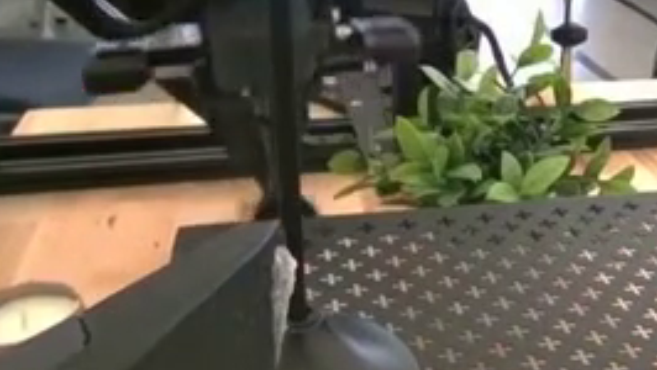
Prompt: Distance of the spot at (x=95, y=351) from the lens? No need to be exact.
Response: 7 cm

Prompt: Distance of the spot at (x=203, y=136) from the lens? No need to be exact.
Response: 72 cm

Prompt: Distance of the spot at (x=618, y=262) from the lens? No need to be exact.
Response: 29 cm

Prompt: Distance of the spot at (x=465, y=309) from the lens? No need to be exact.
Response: 26 cm

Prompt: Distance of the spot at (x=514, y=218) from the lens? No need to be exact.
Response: 32 cm

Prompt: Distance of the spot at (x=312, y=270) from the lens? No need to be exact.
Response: 29 cm

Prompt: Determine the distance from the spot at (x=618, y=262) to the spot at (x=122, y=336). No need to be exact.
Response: 24 cm

